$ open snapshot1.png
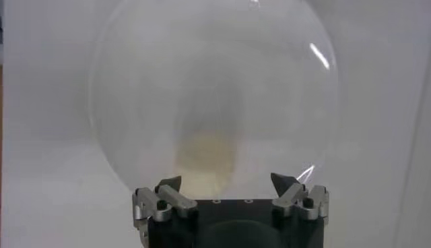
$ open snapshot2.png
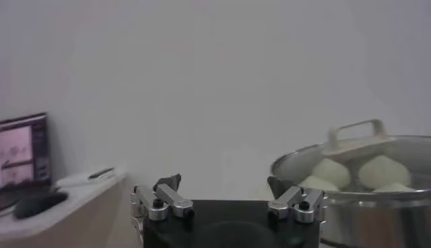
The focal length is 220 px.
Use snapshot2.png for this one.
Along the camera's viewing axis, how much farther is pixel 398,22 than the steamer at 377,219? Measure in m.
0.363 m.
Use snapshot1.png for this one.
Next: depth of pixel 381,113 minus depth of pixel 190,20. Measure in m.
Pixel 381,113 is 0.091 m farther back.
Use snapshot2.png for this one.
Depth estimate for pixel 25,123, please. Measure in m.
Roughly 0.794 m from the viewpoint.
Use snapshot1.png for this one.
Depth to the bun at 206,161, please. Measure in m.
Close to 0.301 m.
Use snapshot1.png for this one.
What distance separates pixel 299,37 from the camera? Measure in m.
It's roughly 0.297 m from the lens.
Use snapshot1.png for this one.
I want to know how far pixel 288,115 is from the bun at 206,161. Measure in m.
I'd say 0.132 m.
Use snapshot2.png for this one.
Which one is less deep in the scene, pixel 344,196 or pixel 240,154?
Pixel 344,196 is closest.
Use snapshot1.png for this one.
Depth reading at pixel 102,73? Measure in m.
That's 0.251 m.
